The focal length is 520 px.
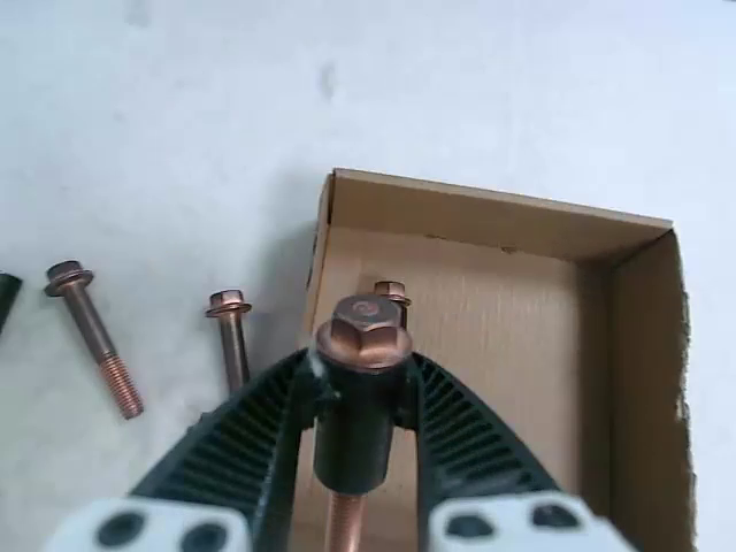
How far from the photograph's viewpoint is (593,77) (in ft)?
1.060

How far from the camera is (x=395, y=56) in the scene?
0.308 m

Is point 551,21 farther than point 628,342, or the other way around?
point 551,21

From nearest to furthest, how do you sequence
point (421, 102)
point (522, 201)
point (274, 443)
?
1. point (274, 443)
2. point (522, 201)
3. point (421, 102)

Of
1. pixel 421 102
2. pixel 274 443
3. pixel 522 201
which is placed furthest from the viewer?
pixel 421 102

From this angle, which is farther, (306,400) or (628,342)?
(628,342)

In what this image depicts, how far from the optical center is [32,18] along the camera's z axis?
28.7cm

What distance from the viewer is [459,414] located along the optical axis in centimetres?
10.5

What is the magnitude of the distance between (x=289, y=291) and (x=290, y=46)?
14.7cm

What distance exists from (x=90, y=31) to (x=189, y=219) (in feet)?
0.420

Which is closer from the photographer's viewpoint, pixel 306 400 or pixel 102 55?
pixel 306 400

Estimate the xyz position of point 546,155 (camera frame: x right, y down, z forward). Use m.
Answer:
(0.097, -0.070, 0.300)

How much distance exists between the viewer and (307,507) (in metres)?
0.229

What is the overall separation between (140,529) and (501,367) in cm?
20.8

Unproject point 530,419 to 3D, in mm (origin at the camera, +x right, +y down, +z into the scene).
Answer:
(74, 69, 253)

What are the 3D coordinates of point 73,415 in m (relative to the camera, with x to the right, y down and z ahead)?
(-0.135, 0.062, 0.230)

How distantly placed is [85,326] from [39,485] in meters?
0.070

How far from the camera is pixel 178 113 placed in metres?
0.279

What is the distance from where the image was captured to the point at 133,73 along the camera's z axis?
28.3 cm

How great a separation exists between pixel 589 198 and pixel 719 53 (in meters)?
0.156

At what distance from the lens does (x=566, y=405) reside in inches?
10.14

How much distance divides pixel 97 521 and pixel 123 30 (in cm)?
29.7

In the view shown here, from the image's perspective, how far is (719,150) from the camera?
318 millimetres
